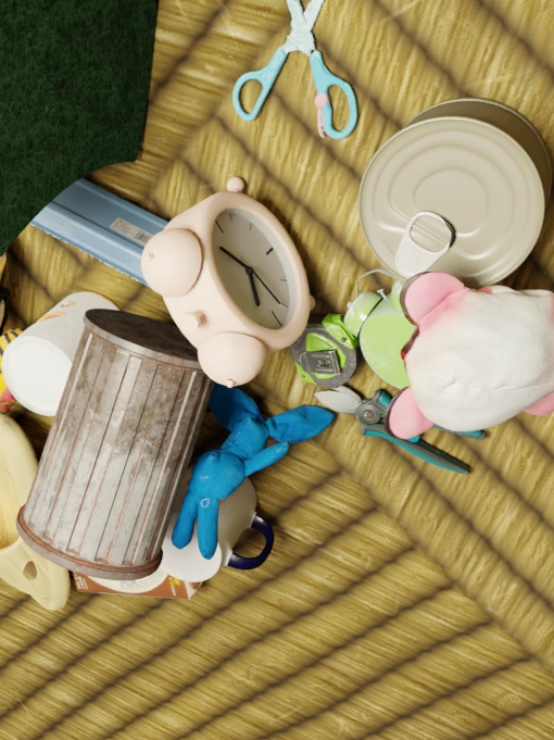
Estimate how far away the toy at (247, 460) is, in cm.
87.6
